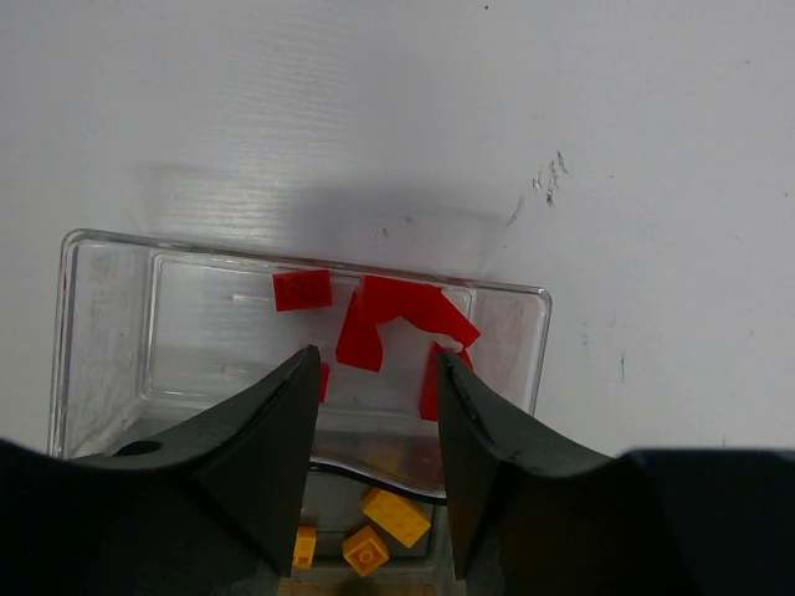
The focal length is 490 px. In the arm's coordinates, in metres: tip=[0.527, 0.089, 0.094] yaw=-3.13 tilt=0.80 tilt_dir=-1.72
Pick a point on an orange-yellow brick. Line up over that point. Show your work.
Orange-yellow brick: at (393, 512)
Where the gripper would land: (359, 327)
Error right in the image ~ 0.018 m
Error up in the image ~ -0.092 m
Image right, in the arm's axes = (cos(yaw), sin(yaw)) = (cos(-3.13), sin(-3.13)) = (-1.000, -0.012)
Image up, in the arm's axes = (-sin(yaw), cos(yaw)) = (0.012, -1.000)
Move = error right * image right + error up * image up = 0.018 * (-1.000, -0.012) + (-0.092) * (0.012, -1.000) = (-0.019, 0.092) m
New position = tip + move = (0.527, 0.089) + (-0.019, 0.092) = (0.508, 0.181) m
Distance to move = sqrt((-0.019)**2 + 0.092**2) = 0.094 m
Lined up before the move (within 0.02 m)? 0.094 >= 0.02, so no
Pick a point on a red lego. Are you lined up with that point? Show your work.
Red lego: at (299, 291)
Where the gripper would land: (359, 327)
Error right in the image ~ -0.025 m
Error up in the image ~ 0.016 m
Image right, in the arm's axes = (cos(yaw), sin(yaw)) = (cos(-3.13), sin(-3.13)) = (-1.000, -0.012)
Image up, in the arm's axes = (-sin(yaw), cos(yaw)) = (0.012, -1.000)
Move = error right * image right + error up * image up = -0.025 * (-1.000, -0.012) + 0.016 * (0.012, -1.000) = (0.025, -0.016) m
New position = tip + move = (0.527, 0.089) + (0.025, -0.016) = (0.552, 0.073) m
Distance to move = sqrt(0.025**2 + (-0.016)**2) = 0.030 m
Lined up (within 0.02 m)? 0.030 >= 0.02, so no
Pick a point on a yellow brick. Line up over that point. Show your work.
Yellow brick: at (365, 551)
Where the gripper would land: (359, 327)
Error right in the image ~ 0.005 m
Error up in the image ~ -0.110 m
Image right, in the arm's axes = (cos(yaw), sin(yaw)) = (cos(-3.13), sin(-3.13)) = (-1.000, -0.012)
Image up, in the arm's axes = (-sin(yaw), cos(yaw)) = (0.012, -1.000)
Move = error right * image right + error up * image up = 0.005 * (-1.000, -0.012) + (-0.110) * (0.012, -1.000) = (-0.006, 0.110) m
New position = tip + move = (0.527, 0.089) + (-0.006, 0.110) = (0.521, 0.199) m
Distance to move = sqrt((-0.006)**2 + 0.110**2) = 0.110 m
Lined up before the move (within 0.02 m)? 0.110 >= 0.02, so no
